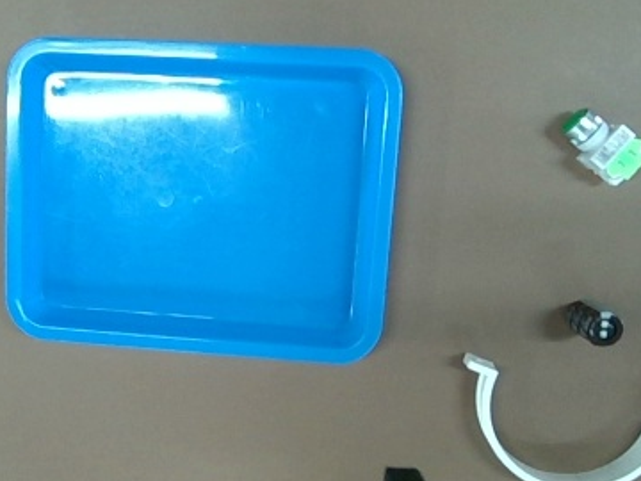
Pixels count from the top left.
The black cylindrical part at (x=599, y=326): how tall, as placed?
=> 51 millimetres
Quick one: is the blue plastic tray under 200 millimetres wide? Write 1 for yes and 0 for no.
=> 0
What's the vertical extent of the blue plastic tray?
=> 29 millimetres
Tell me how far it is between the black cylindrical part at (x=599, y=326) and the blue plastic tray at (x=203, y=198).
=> 343 millimetres
